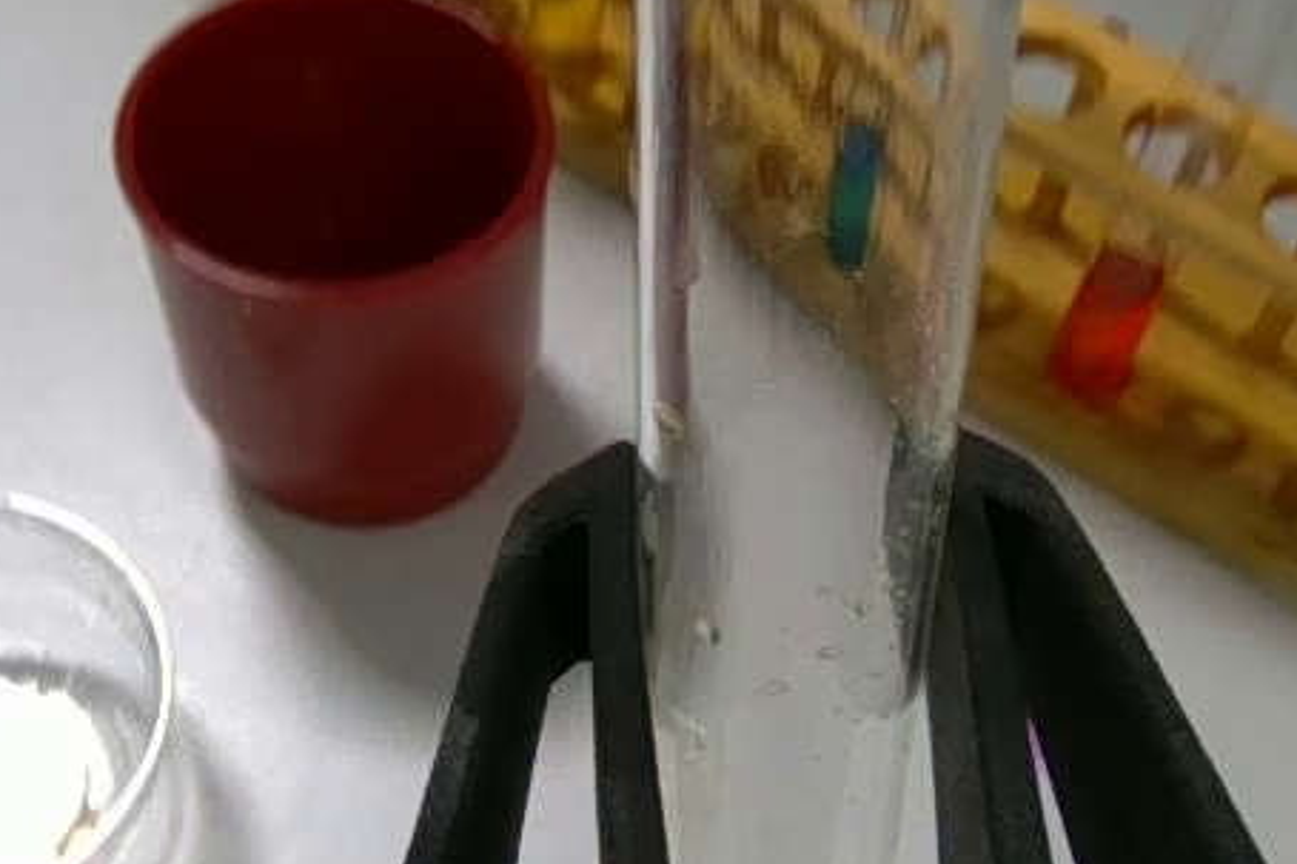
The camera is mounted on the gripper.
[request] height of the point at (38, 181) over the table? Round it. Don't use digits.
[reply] Zero centimetres
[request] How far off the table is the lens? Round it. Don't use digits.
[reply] Thirty-five centimetres
